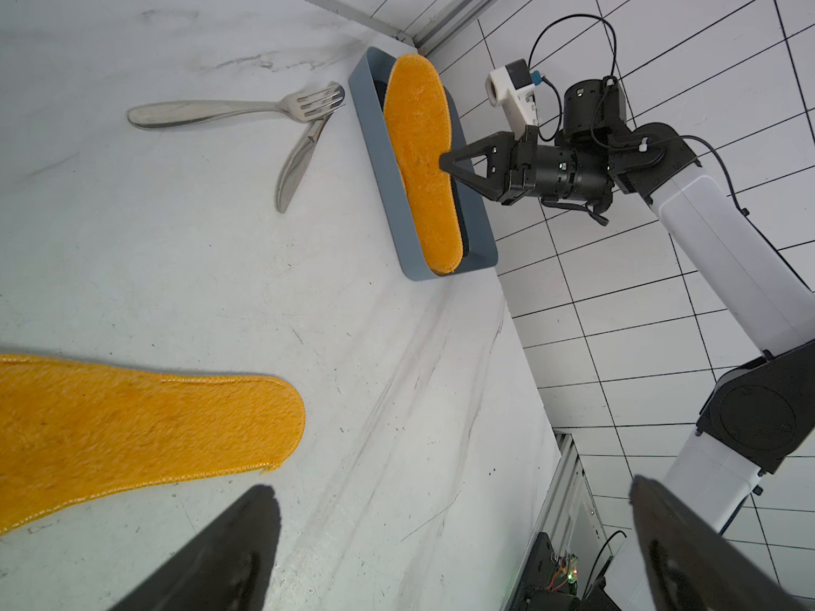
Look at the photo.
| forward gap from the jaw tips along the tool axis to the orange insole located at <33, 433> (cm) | 6.9 |
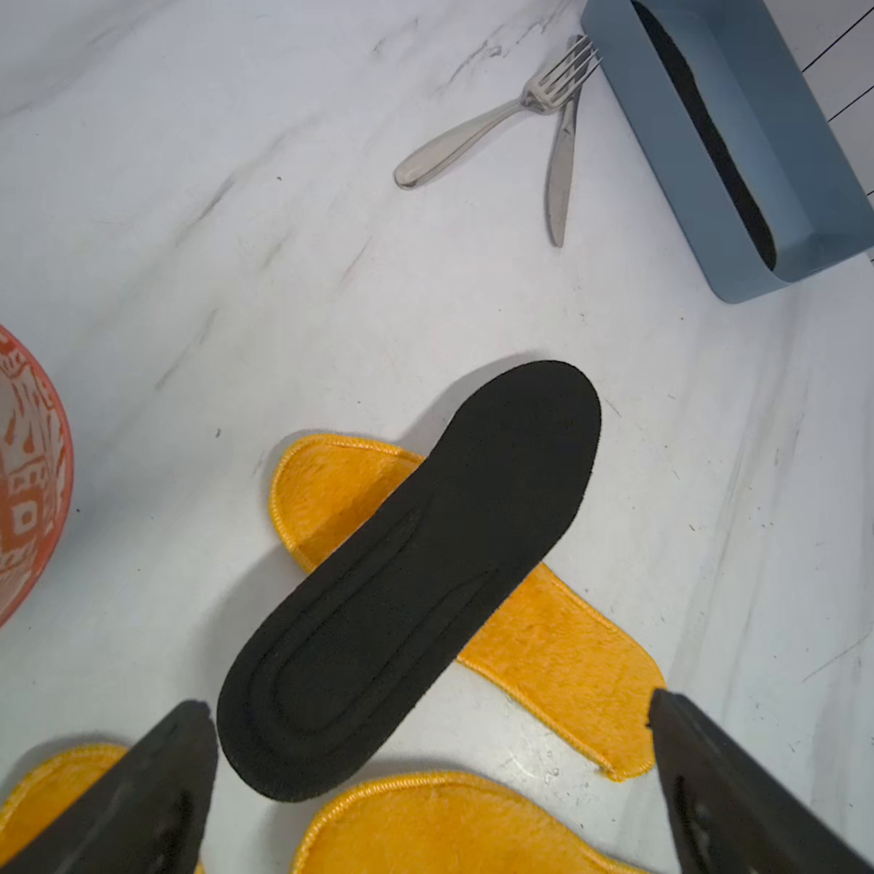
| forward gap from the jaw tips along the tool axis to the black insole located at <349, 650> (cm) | 8.0 |
